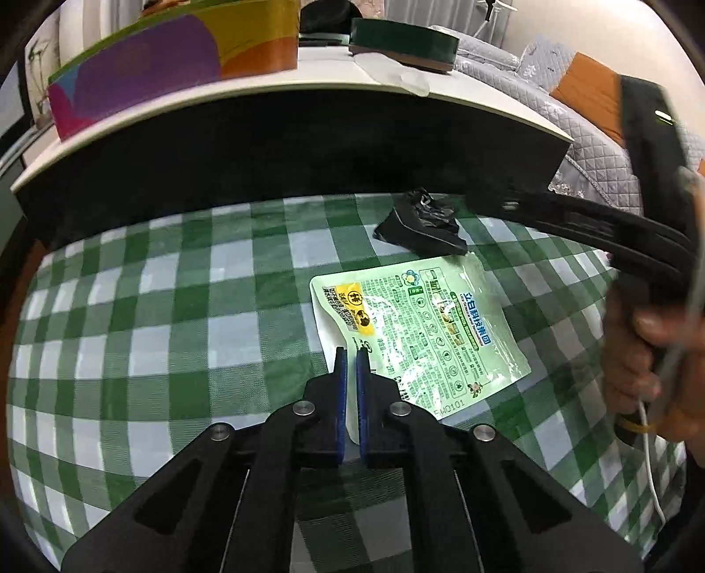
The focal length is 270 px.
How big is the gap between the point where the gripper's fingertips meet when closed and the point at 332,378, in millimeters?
34

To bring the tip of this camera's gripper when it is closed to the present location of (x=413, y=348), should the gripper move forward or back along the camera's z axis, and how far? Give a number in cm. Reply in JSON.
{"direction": "forward", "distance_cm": 1.9}

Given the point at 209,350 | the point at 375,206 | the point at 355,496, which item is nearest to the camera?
the point at 355,496

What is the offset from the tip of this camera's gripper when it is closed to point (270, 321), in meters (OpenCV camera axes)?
(-0.047, -0.015, 0.021)

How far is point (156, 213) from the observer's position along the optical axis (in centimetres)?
17.8

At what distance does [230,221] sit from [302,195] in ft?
0.203

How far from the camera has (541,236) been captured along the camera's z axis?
23.4 centimetres

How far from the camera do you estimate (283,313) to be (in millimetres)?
155

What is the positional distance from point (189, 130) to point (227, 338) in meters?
0.140

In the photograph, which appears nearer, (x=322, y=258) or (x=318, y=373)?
(x=318, y=373)

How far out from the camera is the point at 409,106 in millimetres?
160

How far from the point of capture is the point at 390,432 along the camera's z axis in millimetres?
71

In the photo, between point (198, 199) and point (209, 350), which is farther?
point (198, 199)

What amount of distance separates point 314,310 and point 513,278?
15.9 centimetres

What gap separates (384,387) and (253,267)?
0.399 feet

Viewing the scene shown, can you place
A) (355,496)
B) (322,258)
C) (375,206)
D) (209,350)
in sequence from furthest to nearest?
1. (375,206)
2. (322,258)
3. (209,350)
4. (355,496)

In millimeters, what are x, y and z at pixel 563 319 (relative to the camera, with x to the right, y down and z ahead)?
(176, 27, 175)

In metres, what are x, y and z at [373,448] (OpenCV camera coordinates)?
(0.006, 0.044, 0.064)

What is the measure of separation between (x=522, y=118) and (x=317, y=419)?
27.3cm

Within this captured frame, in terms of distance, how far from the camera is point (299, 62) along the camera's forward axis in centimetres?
19.6

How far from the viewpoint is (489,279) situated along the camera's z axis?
18.9 cm

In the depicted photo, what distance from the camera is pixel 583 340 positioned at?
0.540ft

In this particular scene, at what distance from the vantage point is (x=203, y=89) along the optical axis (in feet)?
0.418

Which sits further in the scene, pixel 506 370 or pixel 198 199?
pixel 198 199

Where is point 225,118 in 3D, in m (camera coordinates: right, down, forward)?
(-0.083, -0.111, 0.139)

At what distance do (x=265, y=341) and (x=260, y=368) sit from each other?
0.016 m

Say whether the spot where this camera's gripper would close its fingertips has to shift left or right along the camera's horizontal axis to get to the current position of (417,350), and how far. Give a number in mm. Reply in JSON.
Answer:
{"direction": "right", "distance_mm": 37}
